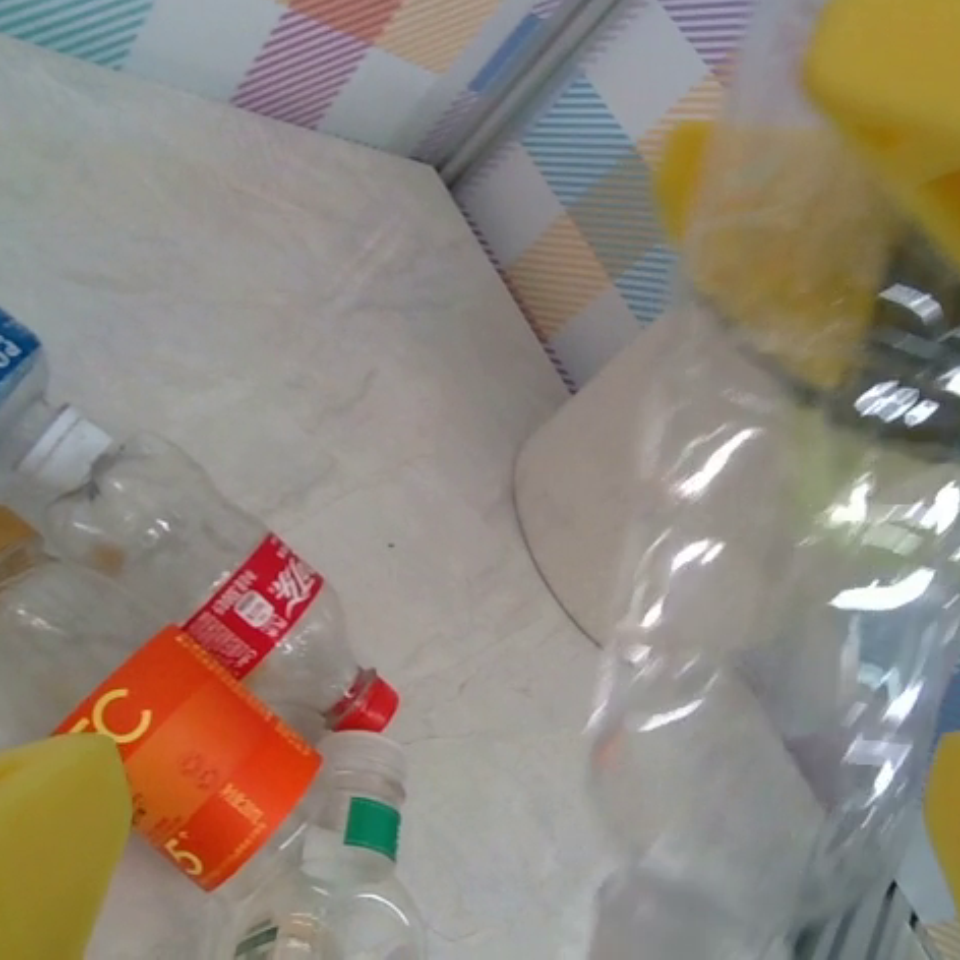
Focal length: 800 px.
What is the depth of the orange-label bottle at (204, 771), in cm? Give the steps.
True size ≈ 7.4 cm
Opposite edges: (105, 682), (273, 833)
Size in the image = √((273 − 105)² + (833 − 682)²) = 226 px
Distance = focal length × true size / size in the image = 800 × 7.4 / 226 = 26.2 cm
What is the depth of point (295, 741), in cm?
28.7
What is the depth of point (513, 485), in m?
0.583
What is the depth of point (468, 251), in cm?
74.1
